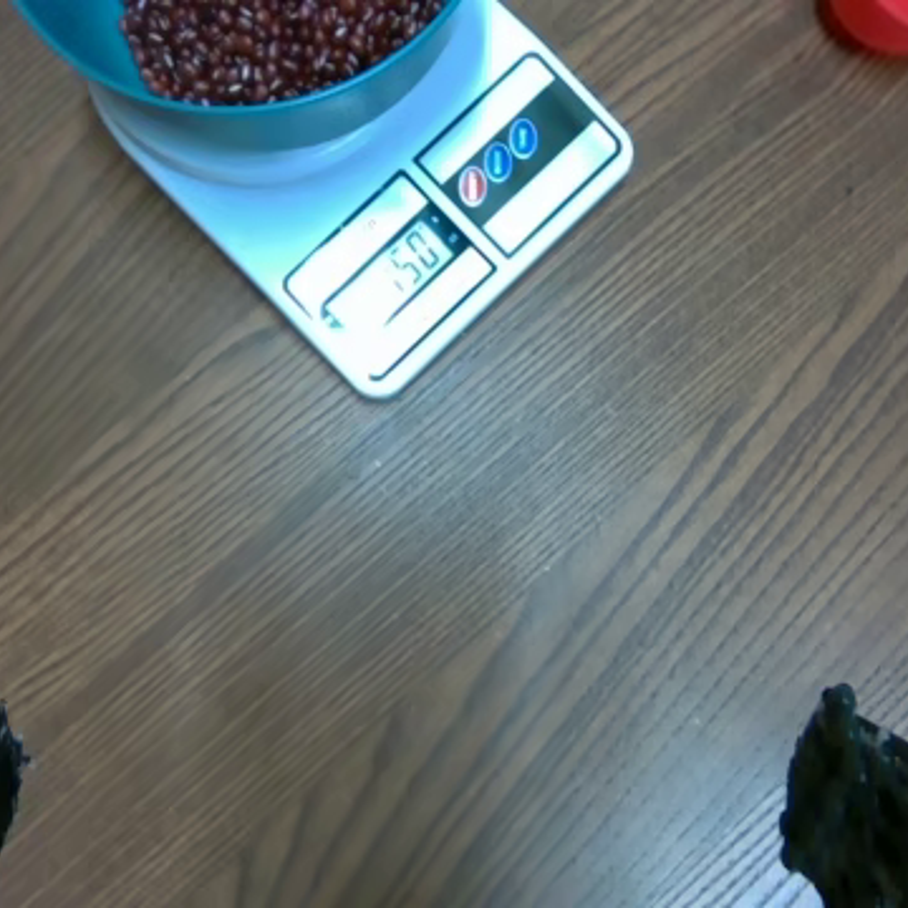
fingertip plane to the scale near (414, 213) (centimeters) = 27
